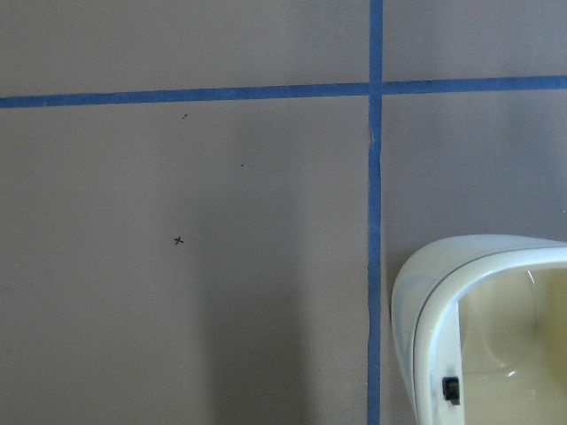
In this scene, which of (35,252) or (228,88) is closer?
(228,88)

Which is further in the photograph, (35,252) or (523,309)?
(35,252)

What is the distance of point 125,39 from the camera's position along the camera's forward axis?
1.166ft

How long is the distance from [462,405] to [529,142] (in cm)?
21.7

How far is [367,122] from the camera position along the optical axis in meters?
0.334

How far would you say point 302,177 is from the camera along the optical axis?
34.2cm

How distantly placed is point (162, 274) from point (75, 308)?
0.089 m

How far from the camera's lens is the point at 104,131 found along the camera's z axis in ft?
1.183

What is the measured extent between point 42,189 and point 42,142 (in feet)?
0.138

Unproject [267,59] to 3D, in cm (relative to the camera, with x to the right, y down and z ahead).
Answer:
(-1.5, -12.6, 34.2)

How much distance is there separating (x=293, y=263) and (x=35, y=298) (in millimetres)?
240

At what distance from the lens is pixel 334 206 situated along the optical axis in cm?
33.9

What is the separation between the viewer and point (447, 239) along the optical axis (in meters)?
0.326

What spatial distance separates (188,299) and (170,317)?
23 mm

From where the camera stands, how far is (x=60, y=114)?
1.197 ft

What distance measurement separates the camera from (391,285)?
1.107 feet

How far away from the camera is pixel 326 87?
0.337 meters

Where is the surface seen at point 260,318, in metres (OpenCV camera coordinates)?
(-0.021, 0.092, 0.350)

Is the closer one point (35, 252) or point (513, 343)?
point (513, 343)

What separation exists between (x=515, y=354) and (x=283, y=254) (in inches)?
7.87

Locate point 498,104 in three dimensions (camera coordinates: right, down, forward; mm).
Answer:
(168, -84, 322)
